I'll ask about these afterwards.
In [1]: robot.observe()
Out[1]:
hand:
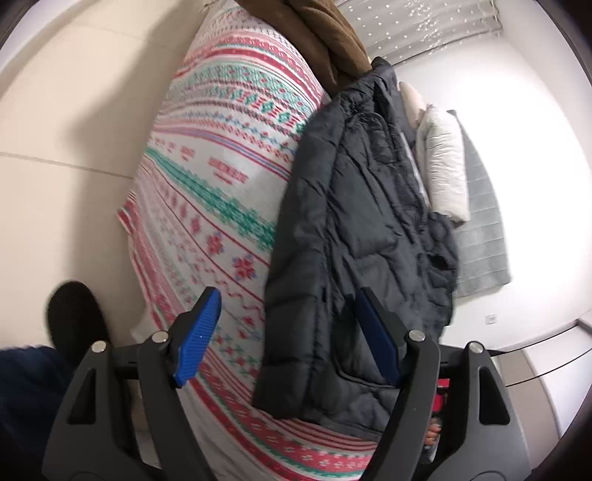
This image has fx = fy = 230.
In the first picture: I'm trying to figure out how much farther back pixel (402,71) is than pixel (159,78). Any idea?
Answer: Roughly 1.59 m
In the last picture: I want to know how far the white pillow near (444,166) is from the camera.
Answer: Roughly 1.36 m
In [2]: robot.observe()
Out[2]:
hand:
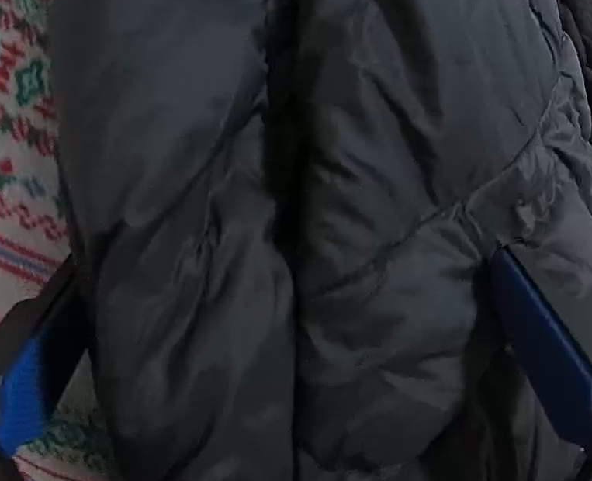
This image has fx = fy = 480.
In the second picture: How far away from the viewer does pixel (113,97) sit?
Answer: Roughly 0.08 m
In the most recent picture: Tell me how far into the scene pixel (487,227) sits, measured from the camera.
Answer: Roughly 0.11 m
